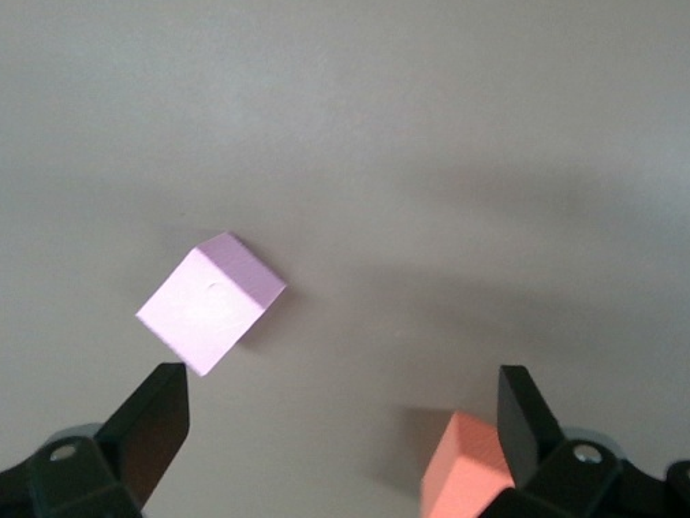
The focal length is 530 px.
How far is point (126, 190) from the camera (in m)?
0.396
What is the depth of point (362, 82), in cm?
37.4
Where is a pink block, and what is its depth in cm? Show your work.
Location: (222, 289)
Endpoints: (169, 344), (252, 255)
Apparent size = √((252 − 169)² + (344 − 255)²) = 122 px
Physical size ≈ 8.0 cm
Distance from the camera = focal length × physical size / apparent size = 530 × 8.0 / 122 = 34.8 cm
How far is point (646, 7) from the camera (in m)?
0.353
